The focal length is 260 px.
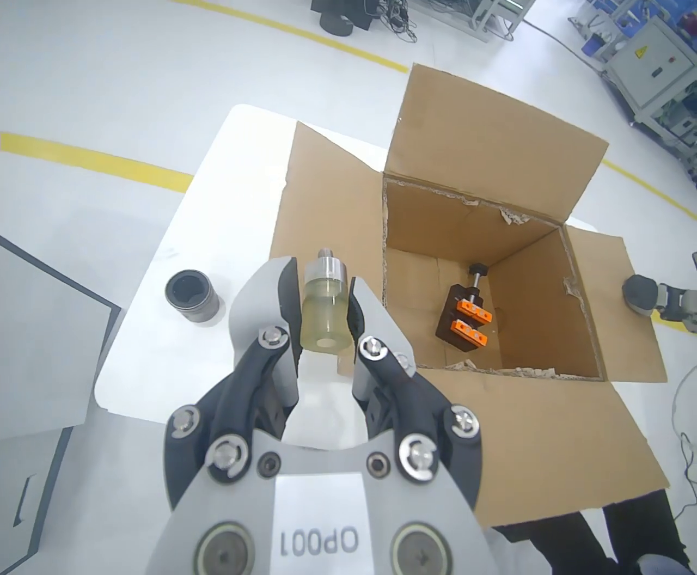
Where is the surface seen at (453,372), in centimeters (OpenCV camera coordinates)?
(11.6, 8.4, 24.4)

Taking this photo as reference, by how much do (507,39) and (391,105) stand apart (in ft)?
7.967

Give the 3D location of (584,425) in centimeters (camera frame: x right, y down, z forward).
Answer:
(25.1, 14.1, 23.8)

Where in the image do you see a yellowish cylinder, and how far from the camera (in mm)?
(325, 312), 119 mm

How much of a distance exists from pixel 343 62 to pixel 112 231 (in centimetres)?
176.7

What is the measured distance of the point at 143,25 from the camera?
1385 millimetres

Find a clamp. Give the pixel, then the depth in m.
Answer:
(465, 321), 0.430 m

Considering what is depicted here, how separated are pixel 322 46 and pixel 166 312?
2.176 m

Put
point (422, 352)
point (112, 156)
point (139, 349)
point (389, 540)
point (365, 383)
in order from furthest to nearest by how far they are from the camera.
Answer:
point (112, 156) → point (422, 352) → point (139, 349) → point (365, 383) → point (389, 540)

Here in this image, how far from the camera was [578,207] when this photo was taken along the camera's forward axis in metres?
1.804

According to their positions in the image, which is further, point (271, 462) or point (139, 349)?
point (139, 349)

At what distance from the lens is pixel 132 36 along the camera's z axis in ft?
4.376

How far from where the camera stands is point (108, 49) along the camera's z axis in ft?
4.115

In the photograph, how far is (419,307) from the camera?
45.2cm

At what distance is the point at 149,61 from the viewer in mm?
1291

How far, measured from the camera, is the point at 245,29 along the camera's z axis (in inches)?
62.66

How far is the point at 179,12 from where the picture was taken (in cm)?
150.8

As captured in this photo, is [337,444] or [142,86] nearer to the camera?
[337,444]

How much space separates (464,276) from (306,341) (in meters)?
0.468
